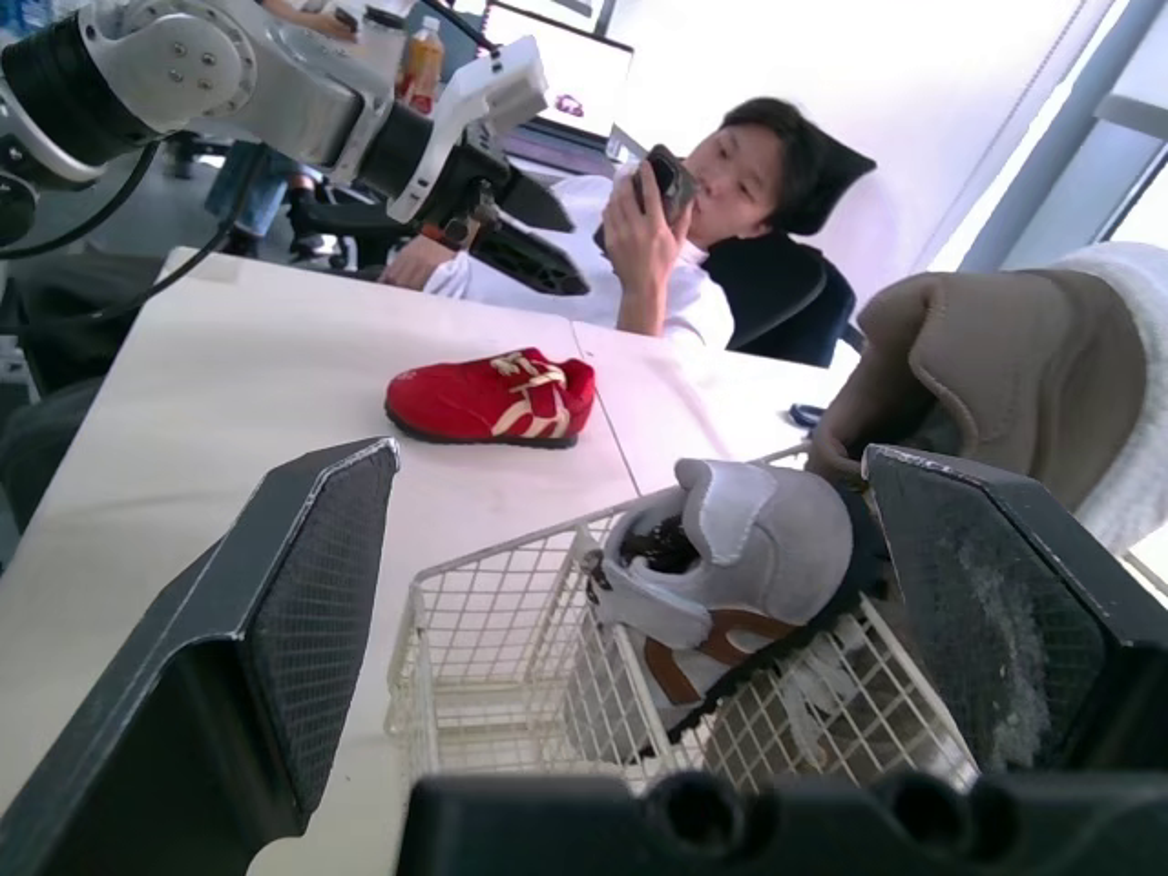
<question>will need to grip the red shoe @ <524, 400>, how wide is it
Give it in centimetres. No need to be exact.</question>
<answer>7 cm</answer>
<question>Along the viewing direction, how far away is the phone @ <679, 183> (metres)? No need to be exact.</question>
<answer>Close to 0.82 m.</answer>
